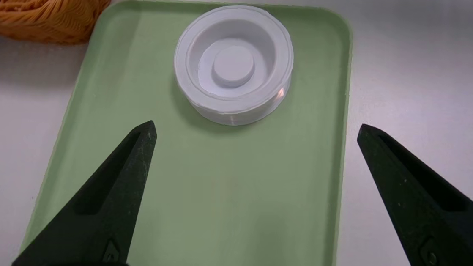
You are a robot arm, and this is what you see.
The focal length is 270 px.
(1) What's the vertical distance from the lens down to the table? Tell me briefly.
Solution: The camera is at 0.246 meters.
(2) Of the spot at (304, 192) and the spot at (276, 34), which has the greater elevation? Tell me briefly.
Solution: The spot at (276, 34) is higher.
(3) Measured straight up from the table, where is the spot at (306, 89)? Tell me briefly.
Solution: It's 0.000 meters up.
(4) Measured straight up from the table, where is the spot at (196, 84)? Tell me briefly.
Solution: It's 0.033 meters up.
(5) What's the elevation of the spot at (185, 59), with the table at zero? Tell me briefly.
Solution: It's 0.035 meters up.
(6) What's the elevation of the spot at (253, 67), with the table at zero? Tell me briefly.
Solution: Its height is 0.024 meters.
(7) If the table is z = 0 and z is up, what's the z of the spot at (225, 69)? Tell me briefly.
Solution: Its height is 0.023 meters.
